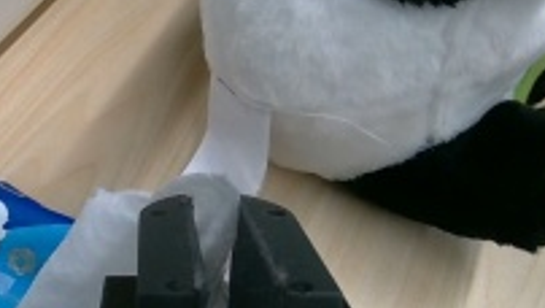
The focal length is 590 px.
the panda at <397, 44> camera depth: 17.2 cm
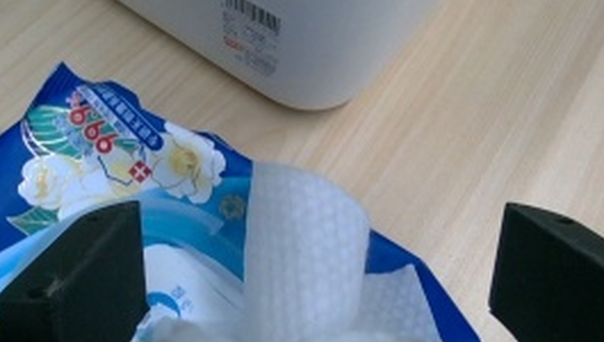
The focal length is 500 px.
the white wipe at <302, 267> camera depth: 12.0 cm
